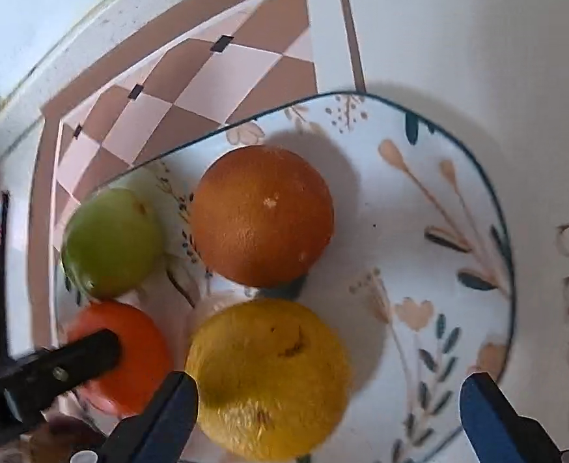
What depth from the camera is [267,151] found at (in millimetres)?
141

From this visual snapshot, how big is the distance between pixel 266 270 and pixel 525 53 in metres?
0.145

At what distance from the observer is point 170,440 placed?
8.9 cm

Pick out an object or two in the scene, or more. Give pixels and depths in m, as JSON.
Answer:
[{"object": "plate", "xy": [467, 218], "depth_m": 0.130}, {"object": "yellow citrus", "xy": [267, 378], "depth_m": 0.118}, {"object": "darker orange", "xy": [261, 214], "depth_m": 0.133}, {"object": "bright orange", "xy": [137, 355], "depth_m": 0.176}, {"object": "green fruit", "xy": [111, 244], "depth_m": 0.184}]

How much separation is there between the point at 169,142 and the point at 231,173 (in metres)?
0.125

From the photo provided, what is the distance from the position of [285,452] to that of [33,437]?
0.218 m

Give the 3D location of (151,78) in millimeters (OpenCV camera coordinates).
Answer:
(-98, -111, 267)

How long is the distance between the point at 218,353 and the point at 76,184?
0.244 m

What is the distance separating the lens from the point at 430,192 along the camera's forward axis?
14.4 cm

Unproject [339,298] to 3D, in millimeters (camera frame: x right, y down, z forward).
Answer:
(23, 28, 165)

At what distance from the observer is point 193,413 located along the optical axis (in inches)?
4.10

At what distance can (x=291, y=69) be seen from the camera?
0.668ft

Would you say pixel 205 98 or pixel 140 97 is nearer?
pixel 205 98

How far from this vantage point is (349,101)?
0.153 metres

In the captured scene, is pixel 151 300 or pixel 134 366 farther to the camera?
pixel 151 300

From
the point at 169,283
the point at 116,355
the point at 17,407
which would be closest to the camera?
the point at 17,407

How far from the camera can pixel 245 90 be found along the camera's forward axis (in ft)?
0.716

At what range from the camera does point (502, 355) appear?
11.1 centimetres
